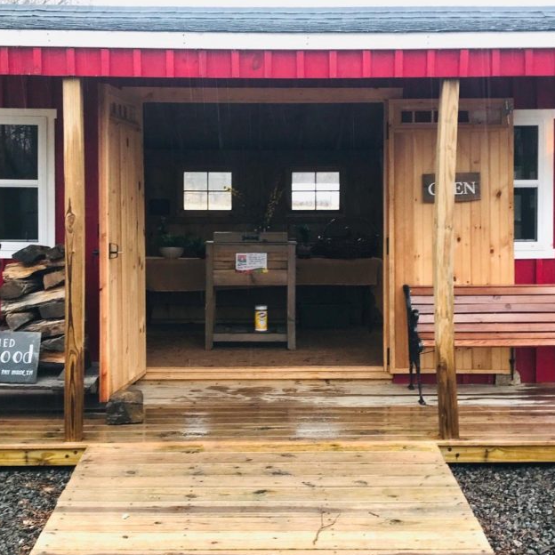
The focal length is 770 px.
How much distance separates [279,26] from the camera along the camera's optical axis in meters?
4.53

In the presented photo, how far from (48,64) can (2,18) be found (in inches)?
66.6

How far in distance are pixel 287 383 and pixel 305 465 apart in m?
1.85

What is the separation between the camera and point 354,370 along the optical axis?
616 centimetres

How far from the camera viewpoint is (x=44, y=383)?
493cm

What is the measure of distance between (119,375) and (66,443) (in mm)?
986

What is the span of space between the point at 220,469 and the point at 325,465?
563 millimetres

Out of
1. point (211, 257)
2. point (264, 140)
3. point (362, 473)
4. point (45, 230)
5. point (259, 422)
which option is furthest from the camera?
point (264, 140)

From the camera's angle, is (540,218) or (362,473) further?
(540,218)

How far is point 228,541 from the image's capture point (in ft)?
11.0

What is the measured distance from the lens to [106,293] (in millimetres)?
4994

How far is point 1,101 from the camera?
5.70 m

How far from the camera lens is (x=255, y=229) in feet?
33.5

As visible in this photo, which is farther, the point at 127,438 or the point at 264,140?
the point at 264,140

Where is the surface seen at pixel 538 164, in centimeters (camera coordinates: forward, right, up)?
(584, 196, 85)

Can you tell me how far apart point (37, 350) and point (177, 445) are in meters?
1.22

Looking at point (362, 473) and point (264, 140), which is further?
point (264, 140)

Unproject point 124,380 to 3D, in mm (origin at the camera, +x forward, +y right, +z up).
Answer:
(5467, -1095, -733)

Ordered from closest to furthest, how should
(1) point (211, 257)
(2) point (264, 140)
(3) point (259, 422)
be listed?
1. (3) point (259, 422)
2. (1) point (211, 257)
3. (2) point (264, 140)

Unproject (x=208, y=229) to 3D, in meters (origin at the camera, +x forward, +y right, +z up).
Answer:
(10.27, -0.92, 0.64)

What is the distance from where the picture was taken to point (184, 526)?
3481 millimetres

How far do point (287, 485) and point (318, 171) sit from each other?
6903 millimetres

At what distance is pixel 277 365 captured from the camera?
643cm
